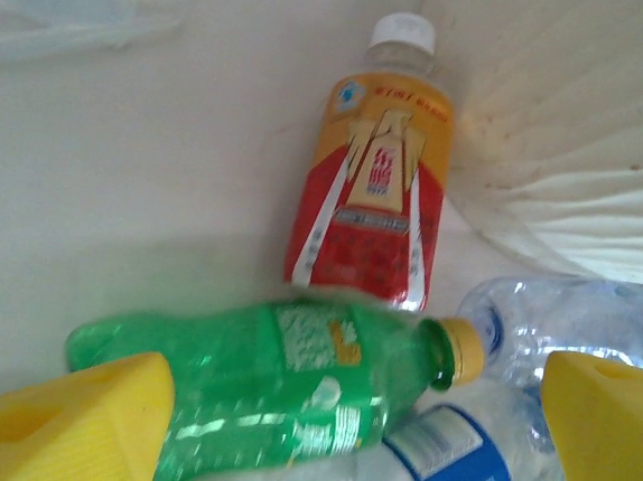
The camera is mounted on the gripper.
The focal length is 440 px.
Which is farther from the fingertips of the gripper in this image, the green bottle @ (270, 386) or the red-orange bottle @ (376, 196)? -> the red-orange bottle
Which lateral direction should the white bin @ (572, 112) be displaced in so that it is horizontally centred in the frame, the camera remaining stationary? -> left
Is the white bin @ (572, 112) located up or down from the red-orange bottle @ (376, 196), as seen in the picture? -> up
